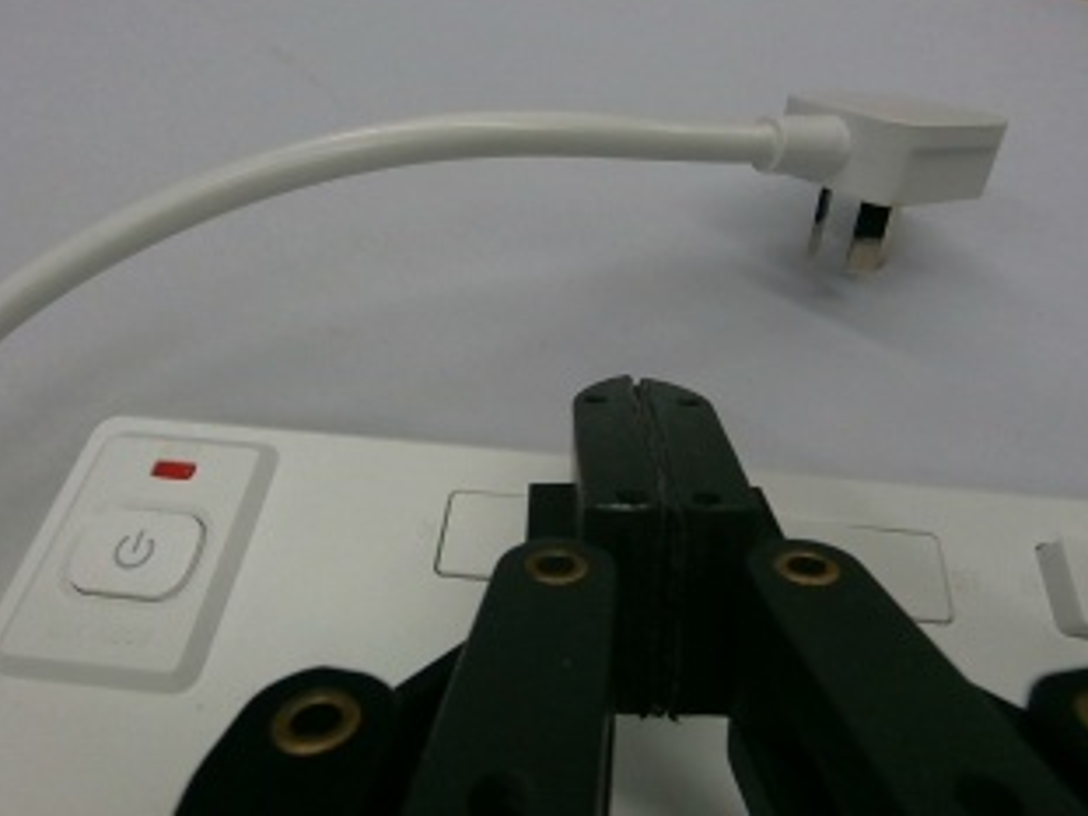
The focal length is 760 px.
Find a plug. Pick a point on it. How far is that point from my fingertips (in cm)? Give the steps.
Where the fingertips would meet: at (629, 439), depth ≈ 11.2 cm
Plug: at (921, 145), depth ≈ 14.6 cm
Forward = object depth - fingertip depth = 14.6 - 11.2 = 3.4 cm
Right of the fingertips ≈ 5.9 cm
Down from the fingertips ≈ -5.5 cm
Distance = √(forward² + right² + down²) = √(3.4² + 5.9² + (-5.5)²) = 8.8 cm
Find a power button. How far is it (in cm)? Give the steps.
Location: (141, 544)
Edge pixels: (75, 550), (194, 559)
Size in the image = √((194 - 75)² + (559 - 550)²) = 119 px
Real size ≈ 1.7 cm
Distance = focal length · real size / size in the image = 760 · 1.7 / 119 = 10.9 cm
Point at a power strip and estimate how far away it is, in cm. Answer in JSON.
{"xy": [253, 555], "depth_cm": 11.0}
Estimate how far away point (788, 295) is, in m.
0.173
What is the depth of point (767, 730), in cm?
6.8
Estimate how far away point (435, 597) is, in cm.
10.6
